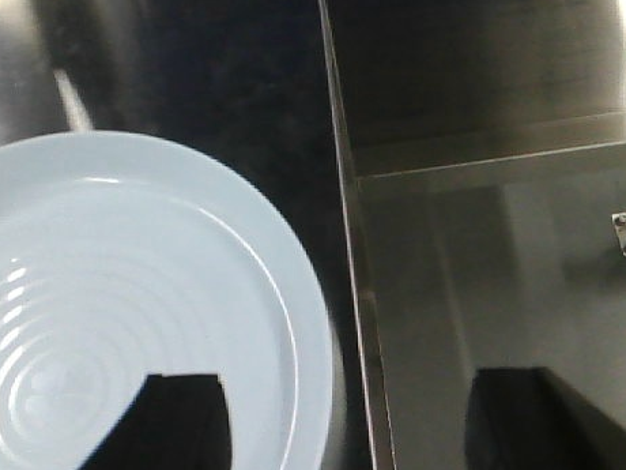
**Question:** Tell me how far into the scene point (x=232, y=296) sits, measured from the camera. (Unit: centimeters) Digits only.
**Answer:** 23.3

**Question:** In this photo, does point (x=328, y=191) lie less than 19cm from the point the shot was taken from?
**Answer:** No

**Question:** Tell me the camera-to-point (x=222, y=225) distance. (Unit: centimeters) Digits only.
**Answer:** 24.2

